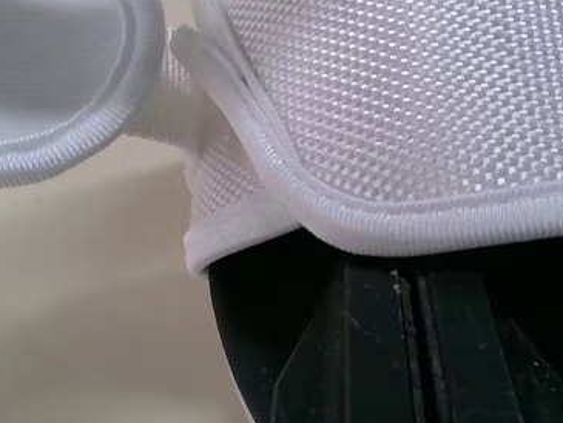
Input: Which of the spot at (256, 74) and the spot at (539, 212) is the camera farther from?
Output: the spot at (256, 74)
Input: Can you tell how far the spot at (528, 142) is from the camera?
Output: about 7.0 centimetres
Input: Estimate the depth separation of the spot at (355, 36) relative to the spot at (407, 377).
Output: about 2.4 centimetres
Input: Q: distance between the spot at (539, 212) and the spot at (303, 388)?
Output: about 3.3 centimetres
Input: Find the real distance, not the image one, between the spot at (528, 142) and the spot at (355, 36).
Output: about 2.9 centimetres
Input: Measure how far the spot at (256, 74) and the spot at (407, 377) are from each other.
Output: about 5.5 centimetres
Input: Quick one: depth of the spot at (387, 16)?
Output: about 8.2 centimetres
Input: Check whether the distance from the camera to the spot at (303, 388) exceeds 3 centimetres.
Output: yes
